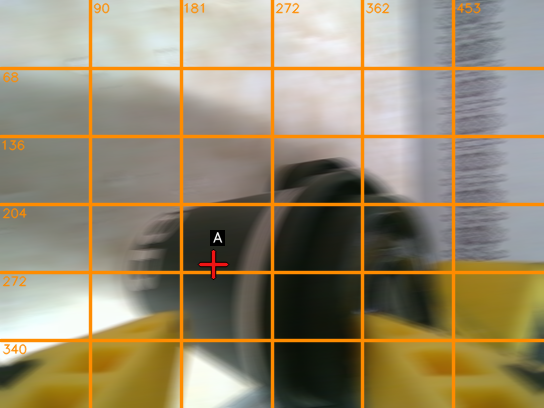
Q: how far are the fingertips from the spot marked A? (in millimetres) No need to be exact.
28 millimetres in a straight line.

